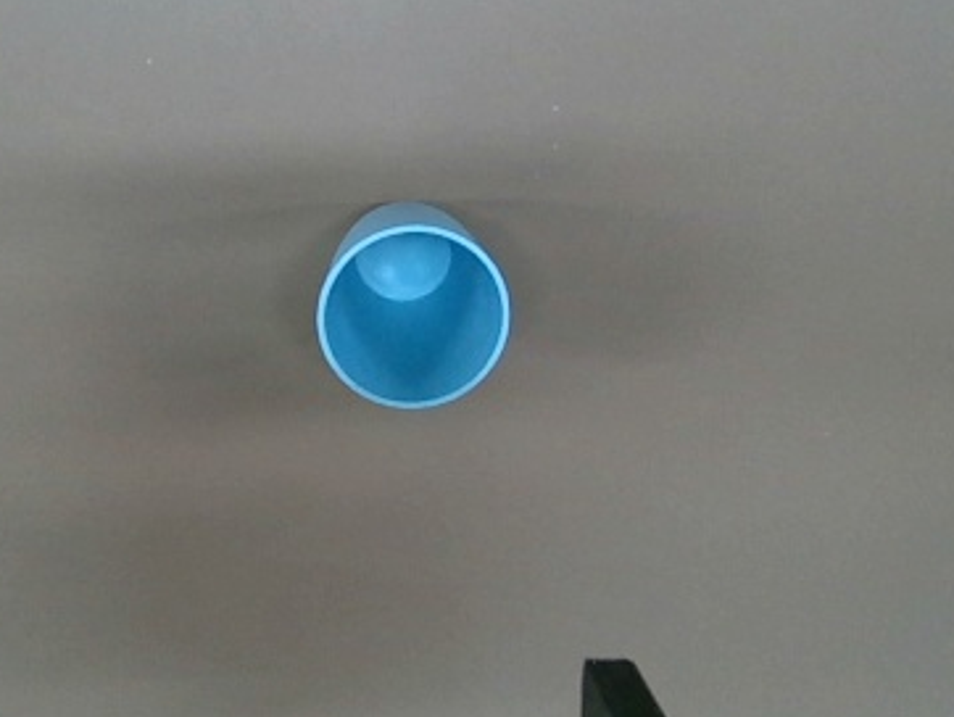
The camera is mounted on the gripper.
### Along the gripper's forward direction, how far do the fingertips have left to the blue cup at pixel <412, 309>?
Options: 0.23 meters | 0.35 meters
0.35 meters

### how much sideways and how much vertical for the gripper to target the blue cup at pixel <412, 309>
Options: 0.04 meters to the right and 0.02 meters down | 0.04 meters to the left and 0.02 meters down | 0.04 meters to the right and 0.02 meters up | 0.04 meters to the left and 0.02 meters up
0.04 meters to the right and 0.02 meters up

